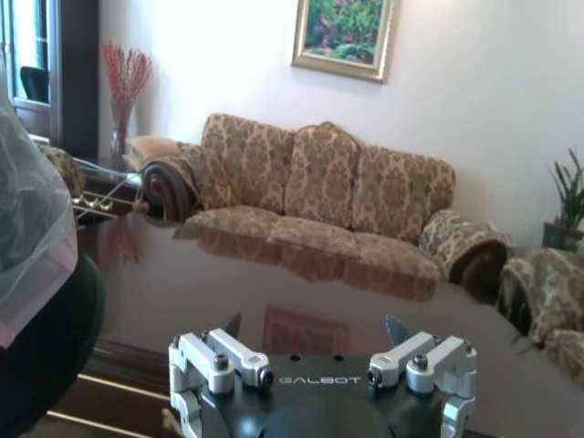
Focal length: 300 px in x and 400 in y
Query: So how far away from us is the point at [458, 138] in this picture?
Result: Approx. 2.511 metres
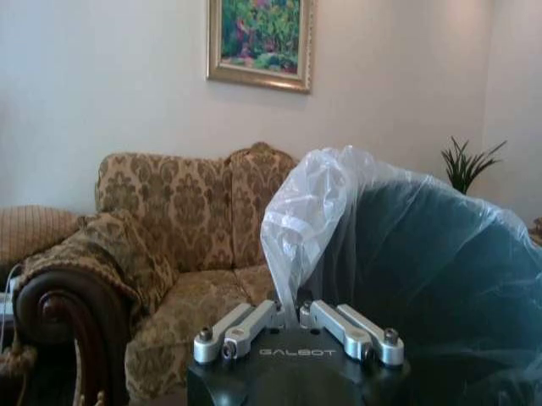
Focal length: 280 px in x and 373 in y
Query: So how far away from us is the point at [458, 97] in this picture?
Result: Approx. 2.823 metres
